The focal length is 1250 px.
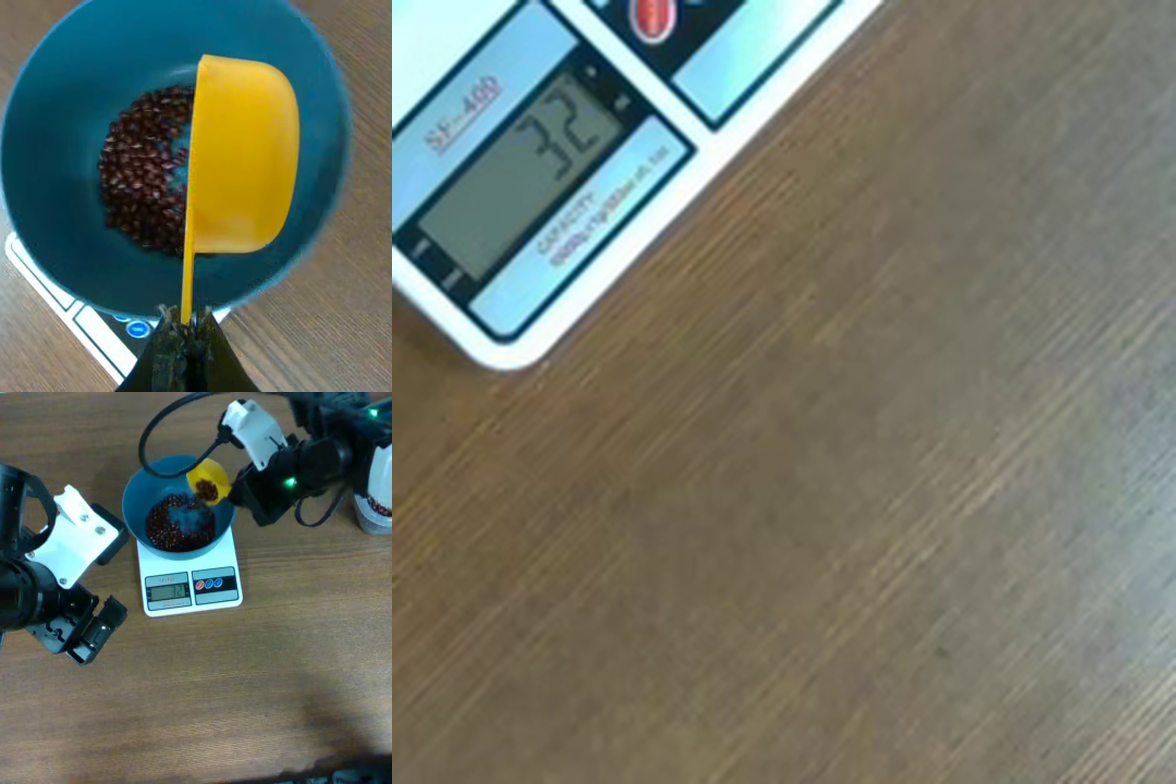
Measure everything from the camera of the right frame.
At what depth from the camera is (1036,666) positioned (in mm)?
332

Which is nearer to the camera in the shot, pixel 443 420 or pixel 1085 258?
pixel 443 420

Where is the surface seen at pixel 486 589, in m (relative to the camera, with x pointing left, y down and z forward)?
(0.074, 0.050, 0.304)

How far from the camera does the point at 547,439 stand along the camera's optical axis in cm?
31.1

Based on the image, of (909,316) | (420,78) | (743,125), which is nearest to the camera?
(420,78)

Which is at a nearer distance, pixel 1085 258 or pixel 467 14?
pixel 467 14

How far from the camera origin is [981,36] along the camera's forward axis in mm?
344

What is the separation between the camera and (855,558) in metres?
0.325

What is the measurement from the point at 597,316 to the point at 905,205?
8.4 cm

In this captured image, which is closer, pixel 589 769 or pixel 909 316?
pixel 589 769

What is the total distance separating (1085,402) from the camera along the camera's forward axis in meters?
0.341

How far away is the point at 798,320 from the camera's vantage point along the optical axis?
32.7 cm

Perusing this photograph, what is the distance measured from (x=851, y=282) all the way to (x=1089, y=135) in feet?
0.239

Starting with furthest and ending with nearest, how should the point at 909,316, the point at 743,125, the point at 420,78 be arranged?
the point at 909,316, the point at 743,125, the point at 420,78

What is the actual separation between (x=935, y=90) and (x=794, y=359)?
0.079 metres

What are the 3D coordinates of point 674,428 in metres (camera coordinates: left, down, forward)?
(0.028, 0.009, 0.318)

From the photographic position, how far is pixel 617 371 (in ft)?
1.037

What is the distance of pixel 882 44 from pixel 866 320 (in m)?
0.072

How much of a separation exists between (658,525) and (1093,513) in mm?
110

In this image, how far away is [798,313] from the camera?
32.7 centimetres

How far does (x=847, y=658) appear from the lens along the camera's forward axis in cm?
32.2

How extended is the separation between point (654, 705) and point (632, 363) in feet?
0.283

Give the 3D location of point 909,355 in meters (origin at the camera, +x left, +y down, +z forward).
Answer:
(-0.030, -0.009, 0.332)
